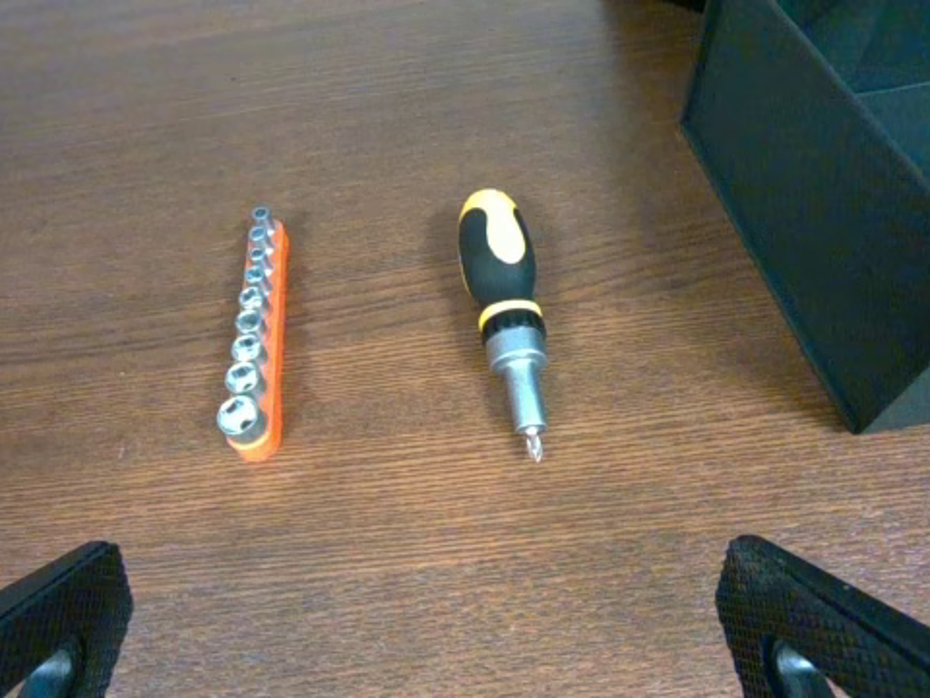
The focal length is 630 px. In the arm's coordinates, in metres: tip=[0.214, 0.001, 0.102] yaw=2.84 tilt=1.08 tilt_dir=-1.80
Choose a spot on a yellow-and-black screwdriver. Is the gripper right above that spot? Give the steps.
Yellow-and-black screwdriver: at (496, 253)
Spot straight below the gripper: (469, 683)
Offset right in the image ≈ 0.017 m
Offset up in the image ≈ 0.148 m
Image right, in the arm's axes = (cos(yaw), sin(yaw)) = (cos(2.84), sin(2.84)) = (-0.955, 0.297)
Image up, in the arm's axes = (-sin(yaw), cos(yaw)) = (-0.297, -0.955)
Move = offset right × image right + offset up × image up = 0.017 × (-0.955, 0.297) + 0.148 × (-0.297, -0.955) = (-0.060, -0.136) m
Target = tip + move = (0.214, 0.001) + (-0.060, -0.136) = (0.154, -0.135) m
Distance to move = √((-0.060)² + (-0.136)²) = 0.149 m
Lined up (within 0.02 m)? 0.149 ≥ 0.02, so no
